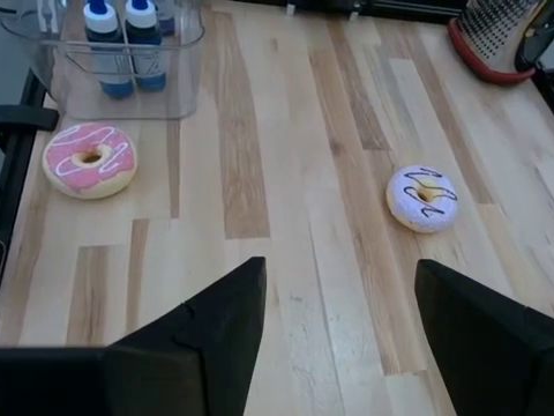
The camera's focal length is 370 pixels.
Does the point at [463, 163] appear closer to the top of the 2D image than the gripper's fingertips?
Yes

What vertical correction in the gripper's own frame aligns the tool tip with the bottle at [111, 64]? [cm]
Up 6.2 centimeters

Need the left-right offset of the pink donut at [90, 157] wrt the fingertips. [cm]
Left 22.8 centimeters

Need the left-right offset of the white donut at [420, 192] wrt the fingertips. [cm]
Right 12.0 centimeters

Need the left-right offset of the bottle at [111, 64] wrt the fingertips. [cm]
Left 19.6 centimeters

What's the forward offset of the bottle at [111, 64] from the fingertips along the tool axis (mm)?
Approx. 279 millimeters

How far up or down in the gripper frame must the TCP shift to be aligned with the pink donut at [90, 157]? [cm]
Down 2.5 centimeters

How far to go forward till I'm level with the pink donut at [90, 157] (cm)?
Approx. 27.0 centimeters

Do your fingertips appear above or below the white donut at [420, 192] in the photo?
Below

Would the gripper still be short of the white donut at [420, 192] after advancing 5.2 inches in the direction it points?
Yes

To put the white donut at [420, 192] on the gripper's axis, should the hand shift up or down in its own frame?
Down

